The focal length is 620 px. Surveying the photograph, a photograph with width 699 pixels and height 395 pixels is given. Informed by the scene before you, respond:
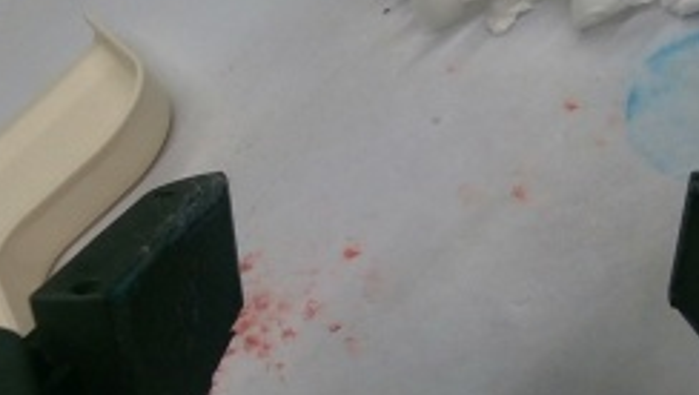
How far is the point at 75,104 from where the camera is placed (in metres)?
0.269

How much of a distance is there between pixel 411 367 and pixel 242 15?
0.173 m

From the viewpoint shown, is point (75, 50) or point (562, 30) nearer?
point (562, 30)

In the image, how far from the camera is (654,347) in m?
0.116

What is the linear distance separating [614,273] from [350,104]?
0.101 m

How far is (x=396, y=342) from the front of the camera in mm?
142

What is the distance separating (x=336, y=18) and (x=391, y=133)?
2.61 inches

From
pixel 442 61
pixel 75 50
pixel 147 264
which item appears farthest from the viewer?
pixel 75 50

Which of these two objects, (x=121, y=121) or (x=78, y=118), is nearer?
(x=121, y=121)

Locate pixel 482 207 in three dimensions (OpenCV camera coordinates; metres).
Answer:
(0.034, 0.003, 0.154)

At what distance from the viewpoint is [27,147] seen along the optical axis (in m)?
0.267

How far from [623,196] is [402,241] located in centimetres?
5.5

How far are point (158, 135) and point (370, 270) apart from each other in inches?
4.05

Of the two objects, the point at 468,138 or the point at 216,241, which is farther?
the point at 468,138

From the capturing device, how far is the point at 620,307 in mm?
123

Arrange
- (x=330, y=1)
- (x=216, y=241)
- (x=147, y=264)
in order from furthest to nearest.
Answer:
(x=330, y=1), (x=216, y=241), (x=147, y=264)

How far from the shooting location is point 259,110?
8.55 inches

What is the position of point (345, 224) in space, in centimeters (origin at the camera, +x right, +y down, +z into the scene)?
(-0.1, 0.8, 17.0)

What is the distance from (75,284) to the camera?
0.261 feet

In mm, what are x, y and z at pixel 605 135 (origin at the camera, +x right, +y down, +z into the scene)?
(64, -15, 150)

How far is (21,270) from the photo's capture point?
7.87 inches

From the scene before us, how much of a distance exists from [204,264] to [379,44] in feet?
0.423

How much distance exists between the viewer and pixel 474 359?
0.132 metres
